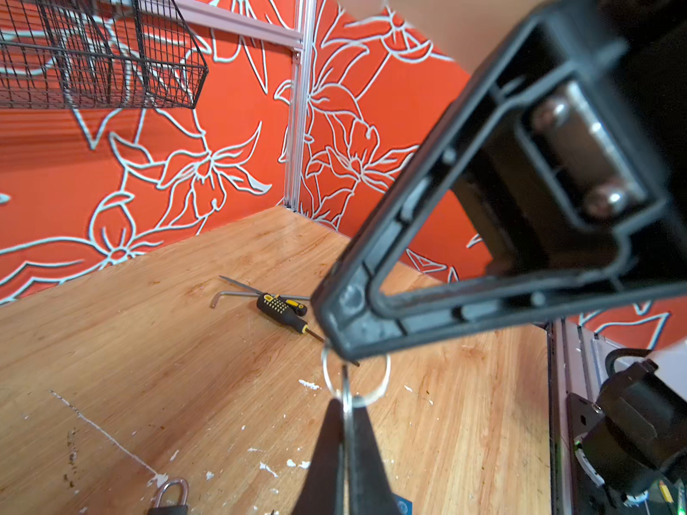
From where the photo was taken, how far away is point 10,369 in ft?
1.137

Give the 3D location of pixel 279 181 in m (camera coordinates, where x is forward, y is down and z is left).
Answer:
(0.844, -0.211, 0.187)

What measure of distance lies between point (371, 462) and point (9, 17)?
58.2cm

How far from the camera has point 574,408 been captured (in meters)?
0.425

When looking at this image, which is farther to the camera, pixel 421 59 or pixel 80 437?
pixel 421 59

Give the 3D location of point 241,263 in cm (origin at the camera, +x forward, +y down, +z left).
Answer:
(58.6, 1.1, 20.5)

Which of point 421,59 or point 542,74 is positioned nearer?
point 542,74

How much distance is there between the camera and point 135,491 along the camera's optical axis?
0.912 feet

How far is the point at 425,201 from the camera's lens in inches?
2.73

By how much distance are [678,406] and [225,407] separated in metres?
0.466

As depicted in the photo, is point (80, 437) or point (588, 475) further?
point (588, 475)

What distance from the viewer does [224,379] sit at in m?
0.381

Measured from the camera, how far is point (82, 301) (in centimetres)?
44.5

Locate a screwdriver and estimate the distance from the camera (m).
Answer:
[282,310], 0.466 m

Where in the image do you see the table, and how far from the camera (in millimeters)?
(104, 380), 356 millimeters

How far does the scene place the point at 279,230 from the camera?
2.376 feet

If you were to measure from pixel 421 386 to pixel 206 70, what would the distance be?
1.674 feet

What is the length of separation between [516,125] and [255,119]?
2.395 feet

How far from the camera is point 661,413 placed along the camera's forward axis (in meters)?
0.282

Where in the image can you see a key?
[345,388]
